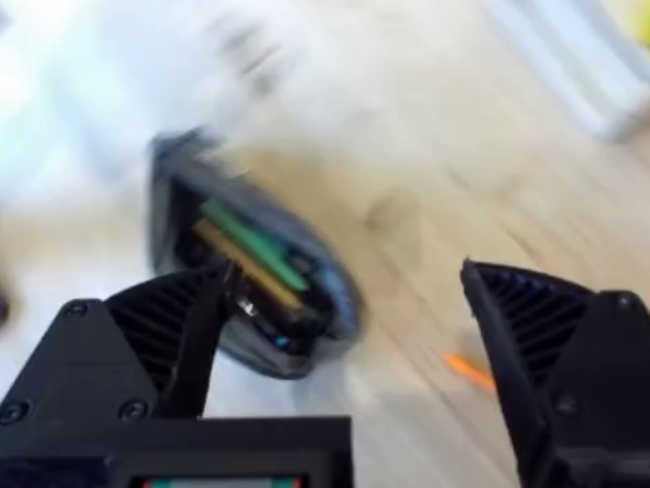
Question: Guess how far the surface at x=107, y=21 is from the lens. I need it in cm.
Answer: 52.2 cm from the camera.

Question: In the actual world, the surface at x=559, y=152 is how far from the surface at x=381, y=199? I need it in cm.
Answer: Around 16.8 cm.

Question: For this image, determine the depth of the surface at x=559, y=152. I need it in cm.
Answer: Close to 44.1 cm.

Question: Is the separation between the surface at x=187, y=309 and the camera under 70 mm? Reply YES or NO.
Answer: NO

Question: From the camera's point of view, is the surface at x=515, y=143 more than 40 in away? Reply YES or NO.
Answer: NO

